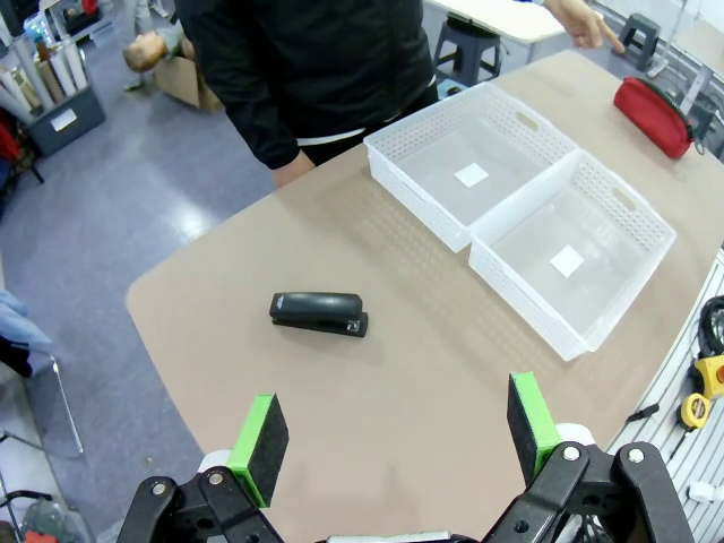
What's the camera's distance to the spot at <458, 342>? 50.6 cm.
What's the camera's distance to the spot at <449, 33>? 176.4 cm.
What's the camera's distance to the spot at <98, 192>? 190.7 cm.
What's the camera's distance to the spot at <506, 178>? 64.5 cm.
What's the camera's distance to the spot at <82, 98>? 201.3 cm.
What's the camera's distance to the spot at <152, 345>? 50.2 cm.
